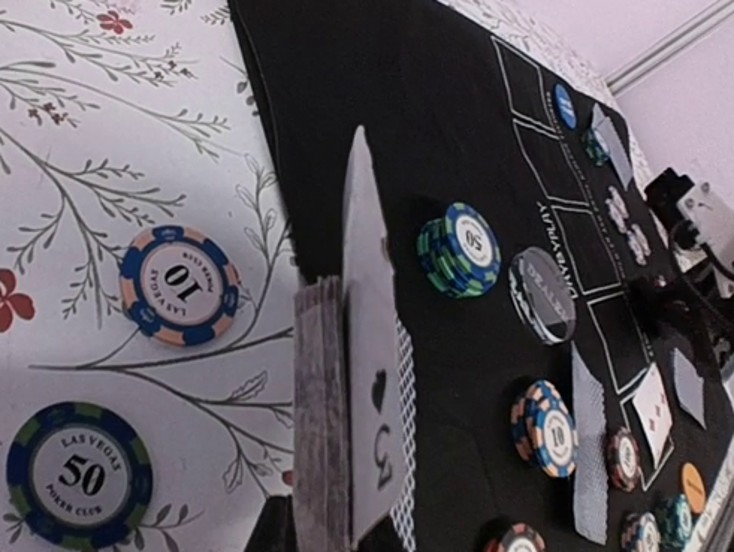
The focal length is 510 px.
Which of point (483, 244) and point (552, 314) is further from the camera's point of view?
point (552, 314)

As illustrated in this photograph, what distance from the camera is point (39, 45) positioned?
14.6 centimetres

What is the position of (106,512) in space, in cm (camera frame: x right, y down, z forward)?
(-6.6, 6.2, 11.0)

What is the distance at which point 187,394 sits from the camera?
0.141m

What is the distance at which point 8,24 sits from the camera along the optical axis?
13.9 cm

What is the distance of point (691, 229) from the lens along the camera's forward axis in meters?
0.291

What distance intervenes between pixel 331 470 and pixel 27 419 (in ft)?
0.283

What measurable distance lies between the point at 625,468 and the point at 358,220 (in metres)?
0.277

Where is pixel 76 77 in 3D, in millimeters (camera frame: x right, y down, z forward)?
(-104, -72, 153)

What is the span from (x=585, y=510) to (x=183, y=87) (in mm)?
284

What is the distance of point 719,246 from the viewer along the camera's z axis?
0.289 meters

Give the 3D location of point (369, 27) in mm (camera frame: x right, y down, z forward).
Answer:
(4, -146, 276)

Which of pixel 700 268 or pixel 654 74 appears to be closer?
pixel 700 268

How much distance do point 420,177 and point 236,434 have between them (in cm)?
16.6

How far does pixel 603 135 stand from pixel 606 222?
16.4 cm

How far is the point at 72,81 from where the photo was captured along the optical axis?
15.1 centimetres

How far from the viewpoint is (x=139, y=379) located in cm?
13.3

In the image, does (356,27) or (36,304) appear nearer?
(36,304)

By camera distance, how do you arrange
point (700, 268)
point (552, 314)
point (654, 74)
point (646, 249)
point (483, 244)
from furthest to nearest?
point (654, 74) > point (646, 249) > point (700, 268) > point (552, 314) > point (483, 244)

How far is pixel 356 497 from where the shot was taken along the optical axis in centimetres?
7.5

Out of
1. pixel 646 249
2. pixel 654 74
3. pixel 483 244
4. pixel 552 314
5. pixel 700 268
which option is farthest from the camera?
pixel 654 74

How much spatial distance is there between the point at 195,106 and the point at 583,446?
0.864 feet

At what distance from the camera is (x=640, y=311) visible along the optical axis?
0.423 meters
